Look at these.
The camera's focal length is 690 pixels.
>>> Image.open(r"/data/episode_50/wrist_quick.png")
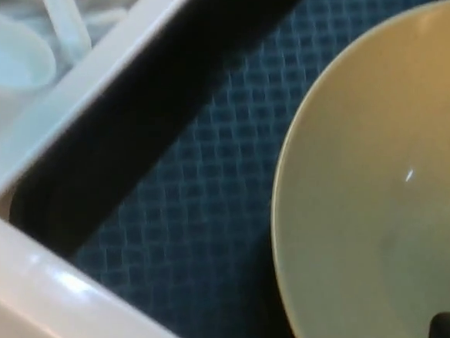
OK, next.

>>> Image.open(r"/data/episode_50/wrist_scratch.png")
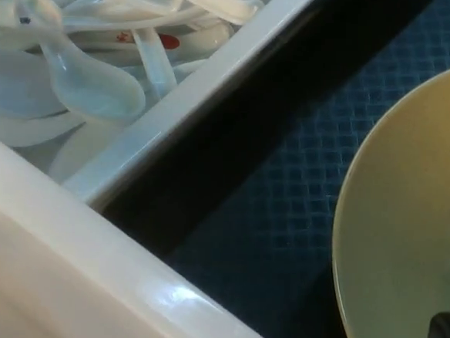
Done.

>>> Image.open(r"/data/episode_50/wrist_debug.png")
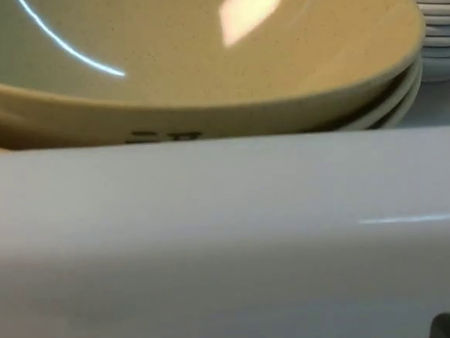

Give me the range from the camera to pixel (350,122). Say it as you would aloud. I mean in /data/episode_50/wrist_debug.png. Twenty-three centimetres.
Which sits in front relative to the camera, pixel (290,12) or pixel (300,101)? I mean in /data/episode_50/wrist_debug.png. Pixel (300,101).
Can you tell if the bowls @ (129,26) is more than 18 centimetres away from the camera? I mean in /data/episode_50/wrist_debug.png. Yes.
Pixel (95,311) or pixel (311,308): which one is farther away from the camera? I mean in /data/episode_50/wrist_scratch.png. Pixel (311,308).
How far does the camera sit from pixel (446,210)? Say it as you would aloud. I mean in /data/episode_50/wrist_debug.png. Thirteen centimetres.
